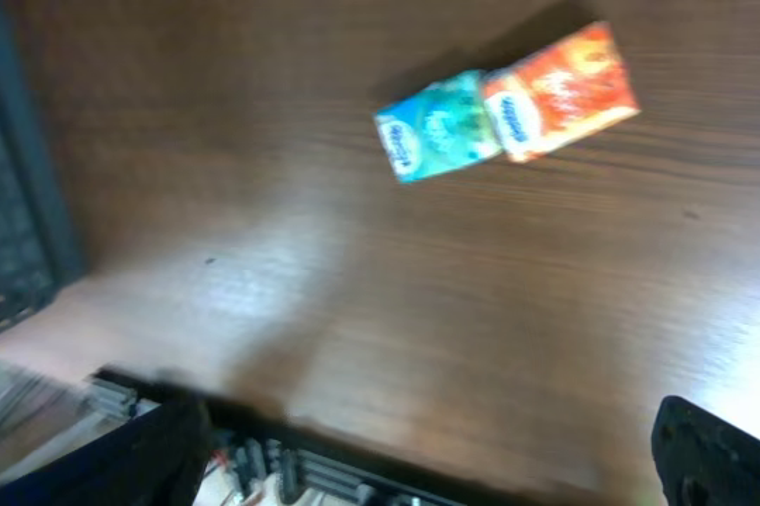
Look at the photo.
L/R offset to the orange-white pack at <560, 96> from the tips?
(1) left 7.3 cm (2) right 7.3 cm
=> (2)
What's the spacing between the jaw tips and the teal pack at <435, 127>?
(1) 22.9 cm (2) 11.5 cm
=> (1)
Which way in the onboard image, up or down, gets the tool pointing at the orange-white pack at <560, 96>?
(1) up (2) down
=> (1)
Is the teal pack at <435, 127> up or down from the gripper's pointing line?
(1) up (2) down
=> (1)
